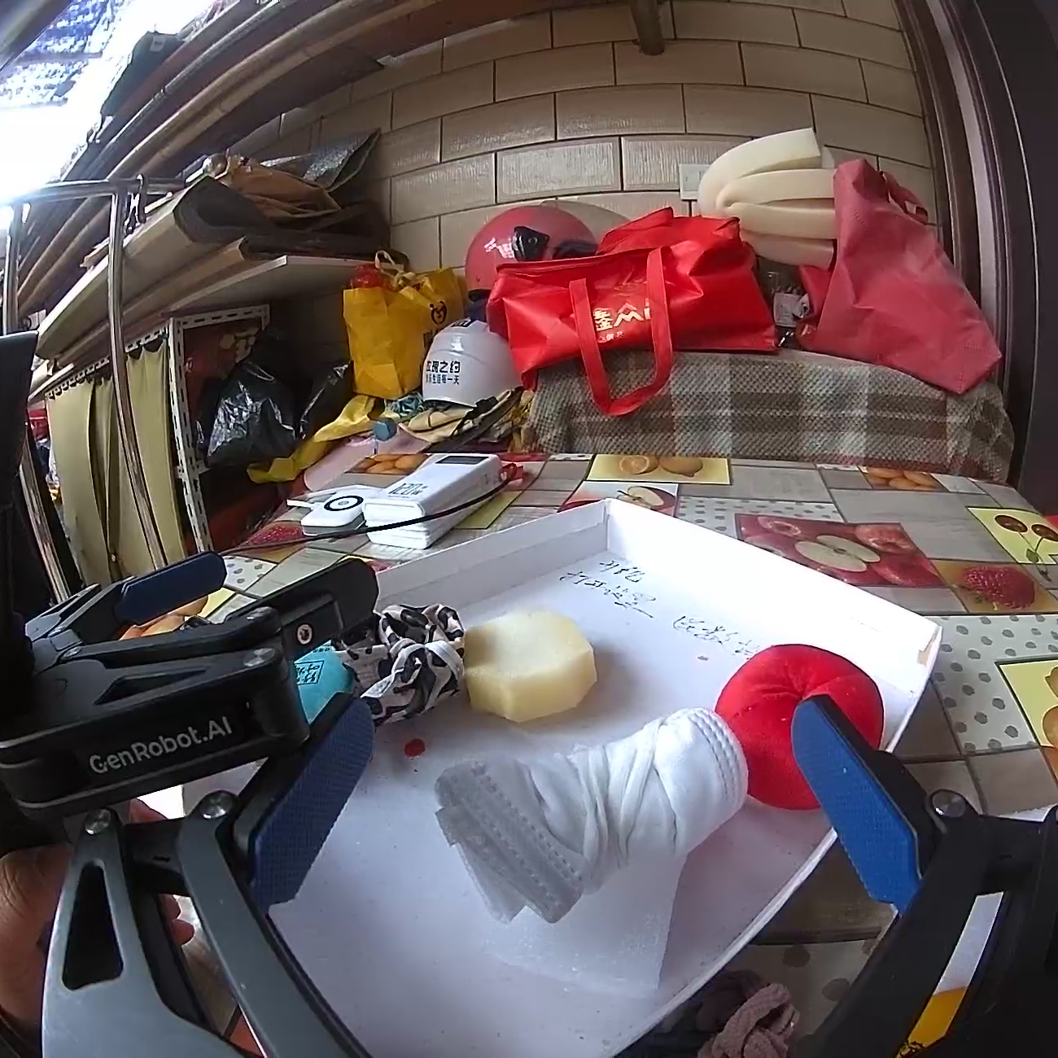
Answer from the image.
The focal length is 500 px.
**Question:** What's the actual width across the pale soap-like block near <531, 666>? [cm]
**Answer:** To fit around the pale soap-like block near <531, 666>, the fingers should spread 5.9 centimeters.

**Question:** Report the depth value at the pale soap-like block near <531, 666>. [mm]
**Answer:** The camera is separated from the pale soap-like block near <531, 666> by 215 millimeters.

